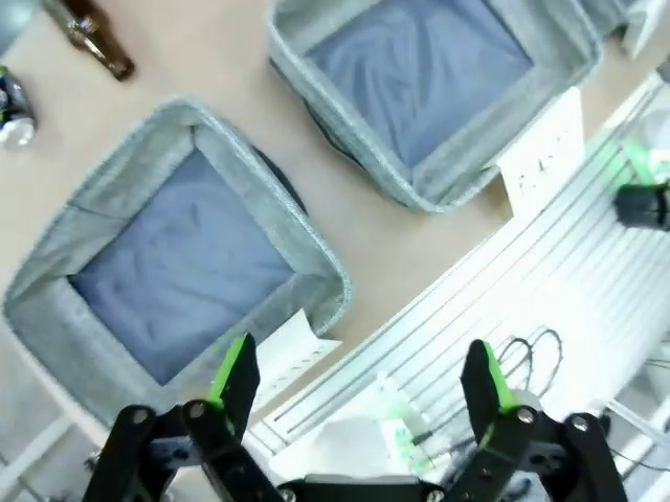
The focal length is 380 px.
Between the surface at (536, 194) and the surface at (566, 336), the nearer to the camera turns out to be the surface at (536, 194).
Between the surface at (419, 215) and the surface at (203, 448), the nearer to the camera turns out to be the surface at (203, 448).
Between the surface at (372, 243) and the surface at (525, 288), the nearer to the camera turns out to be the surface at (372, 243).
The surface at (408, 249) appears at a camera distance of thirty-eight centimetres.
